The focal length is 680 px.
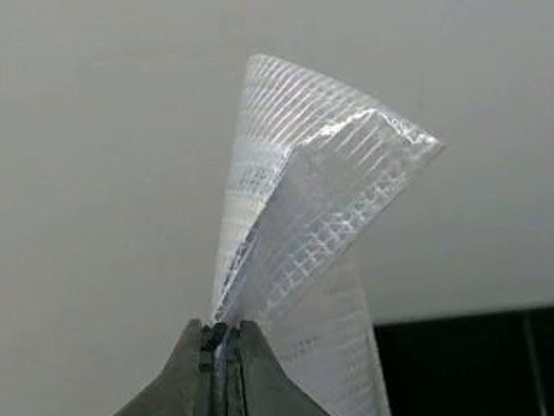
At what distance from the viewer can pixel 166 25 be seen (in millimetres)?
396

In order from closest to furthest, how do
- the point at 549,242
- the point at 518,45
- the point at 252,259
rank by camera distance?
1. the point at 252,259
2. the point at 518,45
3. the point at 549,242

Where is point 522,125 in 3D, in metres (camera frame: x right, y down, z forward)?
(0.142, -0.048, 0.406)

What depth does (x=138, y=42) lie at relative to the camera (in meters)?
0.40

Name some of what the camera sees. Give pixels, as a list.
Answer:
- mesh [306,209]

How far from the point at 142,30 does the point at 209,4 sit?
0.140 feet

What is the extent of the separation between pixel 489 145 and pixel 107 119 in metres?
0.23

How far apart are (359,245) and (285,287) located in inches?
11.47

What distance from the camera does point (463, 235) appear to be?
0.43 m

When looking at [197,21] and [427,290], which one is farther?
[427,290]

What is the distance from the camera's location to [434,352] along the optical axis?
1.115ft

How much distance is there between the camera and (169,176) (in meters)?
0.42

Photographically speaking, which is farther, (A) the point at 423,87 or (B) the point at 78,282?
(B) the point at 78,282

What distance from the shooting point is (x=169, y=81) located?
0.41m

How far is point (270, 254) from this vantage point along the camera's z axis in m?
0.14

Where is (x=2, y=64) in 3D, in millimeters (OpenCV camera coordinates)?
(-168, -88, 407)

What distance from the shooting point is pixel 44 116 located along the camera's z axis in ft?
1.36

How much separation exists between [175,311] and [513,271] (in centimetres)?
21.9
